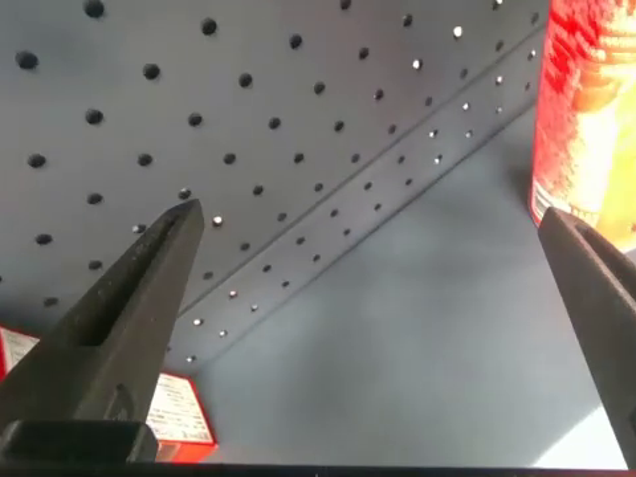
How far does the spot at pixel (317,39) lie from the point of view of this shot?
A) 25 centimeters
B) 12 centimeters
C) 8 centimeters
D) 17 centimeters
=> D)
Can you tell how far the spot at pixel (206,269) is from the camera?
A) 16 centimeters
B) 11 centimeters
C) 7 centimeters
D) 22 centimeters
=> D)
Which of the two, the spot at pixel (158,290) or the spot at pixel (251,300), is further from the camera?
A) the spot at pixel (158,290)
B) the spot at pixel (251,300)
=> B)
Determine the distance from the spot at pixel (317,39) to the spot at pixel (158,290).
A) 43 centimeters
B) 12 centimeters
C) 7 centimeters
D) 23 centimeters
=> B)
